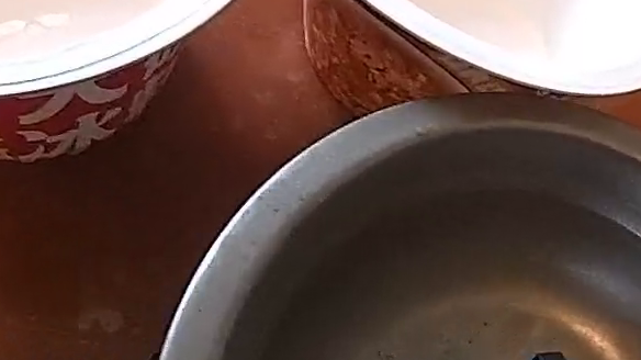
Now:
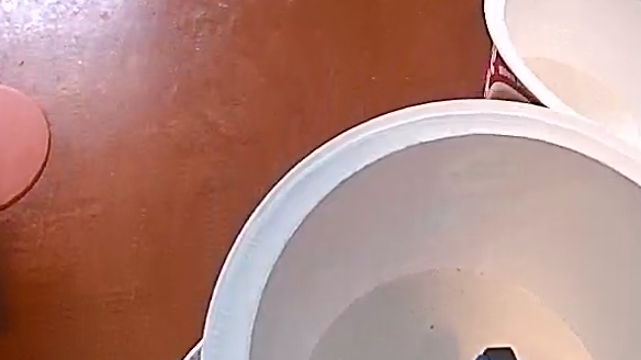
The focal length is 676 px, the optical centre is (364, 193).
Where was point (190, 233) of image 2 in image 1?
out of view
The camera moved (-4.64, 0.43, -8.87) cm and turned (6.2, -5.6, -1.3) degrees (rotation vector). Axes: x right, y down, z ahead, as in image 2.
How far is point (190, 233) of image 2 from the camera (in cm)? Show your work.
In image 1: out of view, so can't triangulate
Depth ≈ 22.1 cm
